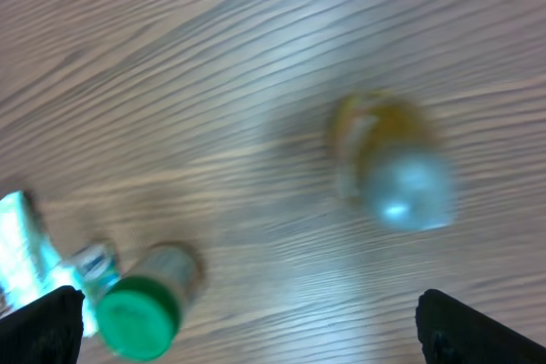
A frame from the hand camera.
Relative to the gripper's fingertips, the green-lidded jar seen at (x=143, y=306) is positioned 8.7 cm left, 11.8 cm down and 11.7 cm forward.
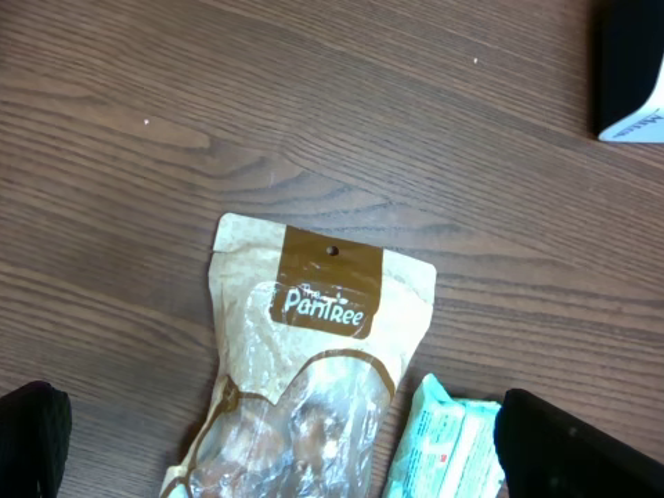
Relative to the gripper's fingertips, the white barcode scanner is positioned 23.4 cm right, 5.3 cm up and 22.4 cm forward.
